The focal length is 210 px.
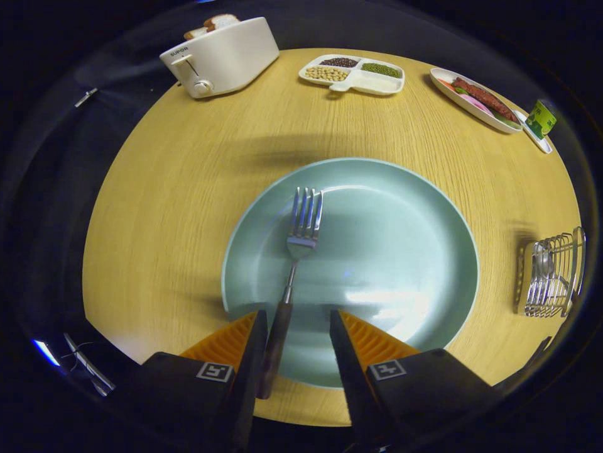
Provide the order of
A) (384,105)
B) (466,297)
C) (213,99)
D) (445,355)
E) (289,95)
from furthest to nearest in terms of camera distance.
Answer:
(213,99), (289,95), (384,105), (466,297), (445,355)

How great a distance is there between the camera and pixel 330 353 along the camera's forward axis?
141 millimetres

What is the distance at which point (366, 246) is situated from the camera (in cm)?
16.5

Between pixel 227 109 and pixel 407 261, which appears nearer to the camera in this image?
pixel 407 261

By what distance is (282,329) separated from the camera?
0.134 metres

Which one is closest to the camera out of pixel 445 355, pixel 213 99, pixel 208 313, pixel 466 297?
pixel 445 355

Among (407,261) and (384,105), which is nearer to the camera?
(407,261)

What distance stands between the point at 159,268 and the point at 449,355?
27.0 centimetres

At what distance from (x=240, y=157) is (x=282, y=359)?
23.8 cm

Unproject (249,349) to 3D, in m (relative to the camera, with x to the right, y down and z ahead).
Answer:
(-0.027, 0.074, 0.088)

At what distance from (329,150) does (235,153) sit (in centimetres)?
10.9

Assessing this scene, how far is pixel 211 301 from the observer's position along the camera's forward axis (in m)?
0.174

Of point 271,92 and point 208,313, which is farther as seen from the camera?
point 271,92

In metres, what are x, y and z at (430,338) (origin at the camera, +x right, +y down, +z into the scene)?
(0.110, 0.106, 0.123)

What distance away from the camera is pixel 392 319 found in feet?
0.470

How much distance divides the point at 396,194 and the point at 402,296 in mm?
101

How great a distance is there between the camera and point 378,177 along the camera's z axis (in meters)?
0.169

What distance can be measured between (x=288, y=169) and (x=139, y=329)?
302 millimetres

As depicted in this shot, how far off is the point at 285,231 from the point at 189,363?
13.6cm

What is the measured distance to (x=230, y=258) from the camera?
154mm

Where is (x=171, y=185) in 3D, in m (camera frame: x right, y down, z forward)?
(-0.168, -0.062, 0.224)

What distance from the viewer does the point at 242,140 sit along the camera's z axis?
22.6 centimetres

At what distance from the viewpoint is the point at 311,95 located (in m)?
0.239
